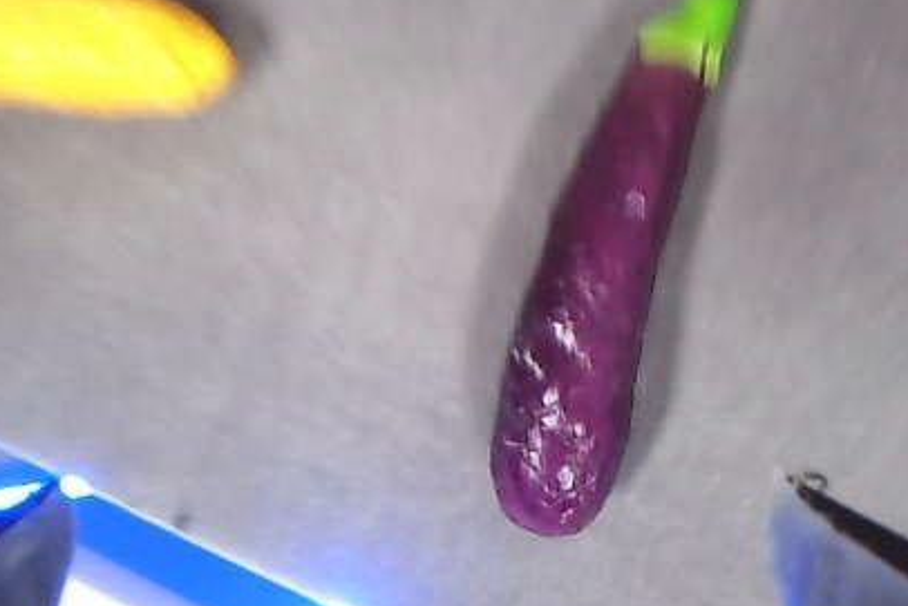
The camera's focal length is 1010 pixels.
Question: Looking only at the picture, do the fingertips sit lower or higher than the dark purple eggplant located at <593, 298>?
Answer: lower

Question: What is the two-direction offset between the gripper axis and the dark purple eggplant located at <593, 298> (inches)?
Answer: right: 1.8, then down: 1.2

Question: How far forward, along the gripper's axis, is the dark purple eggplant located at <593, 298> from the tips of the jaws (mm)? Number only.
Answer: 166

